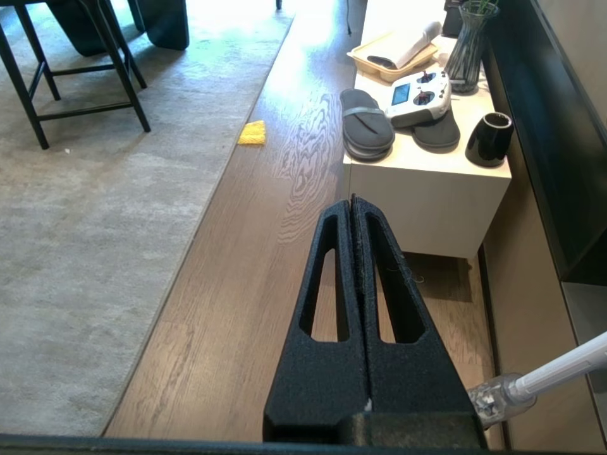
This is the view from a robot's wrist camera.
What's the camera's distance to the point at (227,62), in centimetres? 212 centimeters
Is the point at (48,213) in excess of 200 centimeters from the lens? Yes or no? No
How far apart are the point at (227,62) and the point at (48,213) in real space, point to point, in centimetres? 118 centimeters
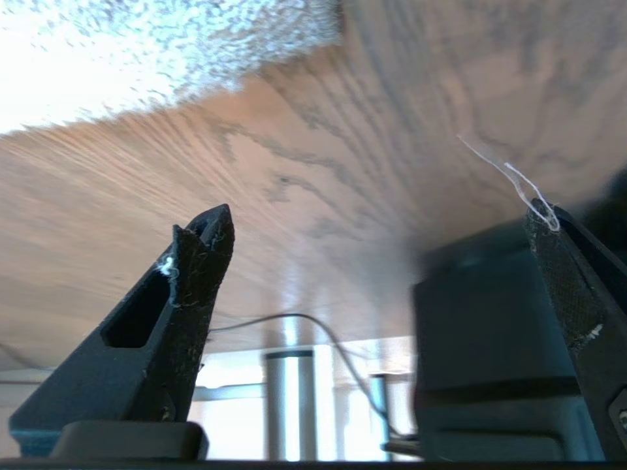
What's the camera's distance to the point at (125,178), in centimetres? 34 centimeters
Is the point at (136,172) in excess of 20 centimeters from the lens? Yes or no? Yes
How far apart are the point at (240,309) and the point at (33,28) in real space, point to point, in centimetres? 62 centimeters
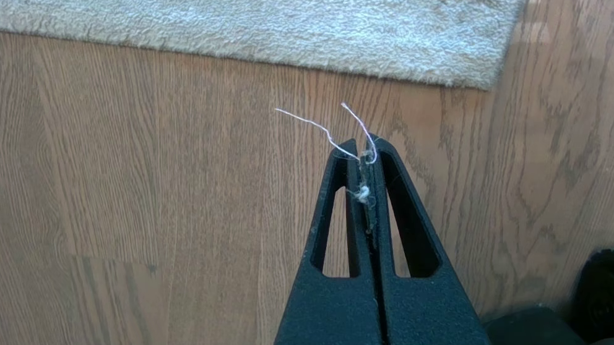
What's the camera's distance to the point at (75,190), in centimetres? 51 centimeters
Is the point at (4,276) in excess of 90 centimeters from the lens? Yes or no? No
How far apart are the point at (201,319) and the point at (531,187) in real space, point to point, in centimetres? 47 centimeters
